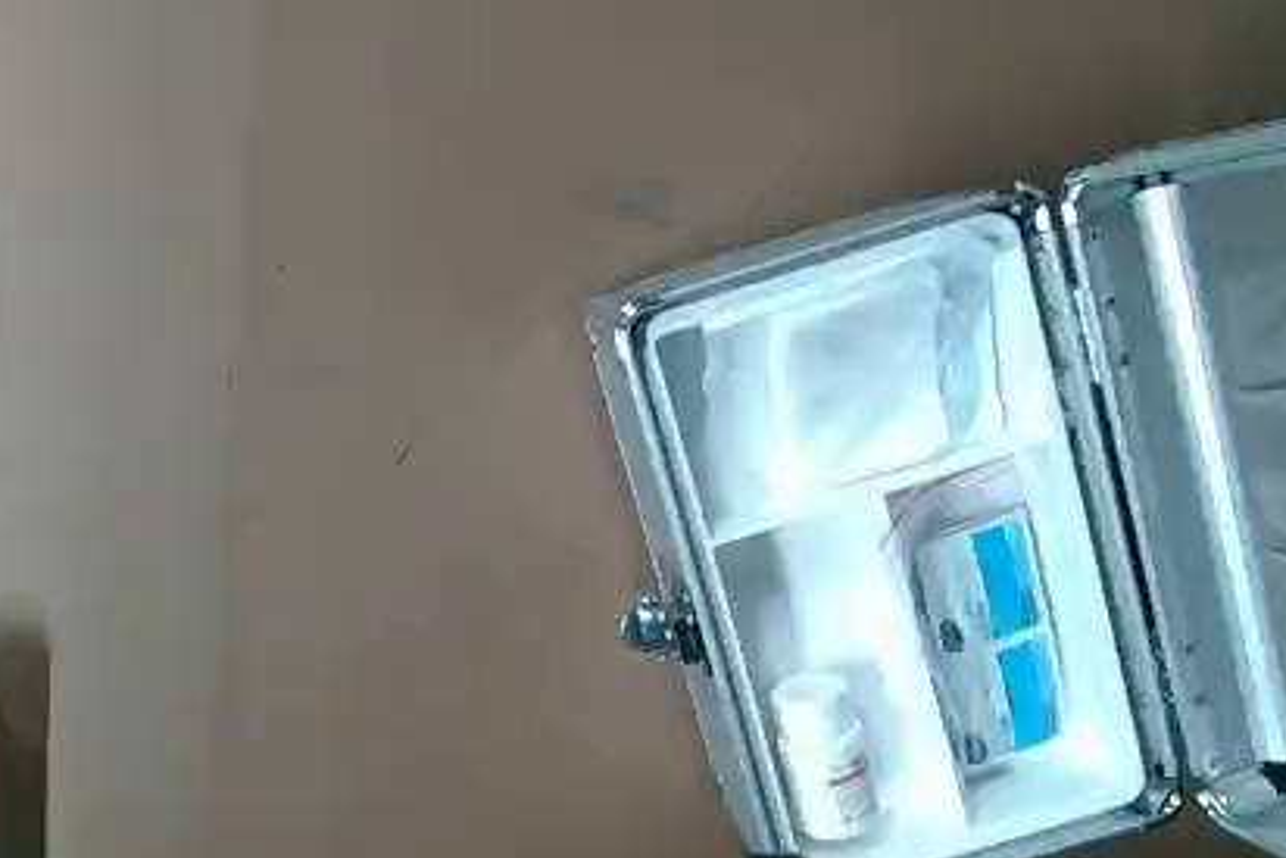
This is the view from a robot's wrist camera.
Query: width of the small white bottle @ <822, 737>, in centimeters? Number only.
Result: 3
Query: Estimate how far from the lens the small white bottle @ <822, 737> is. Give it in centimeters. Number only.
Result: 46
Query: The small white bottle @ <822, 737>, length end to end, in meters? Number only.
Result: 0.06
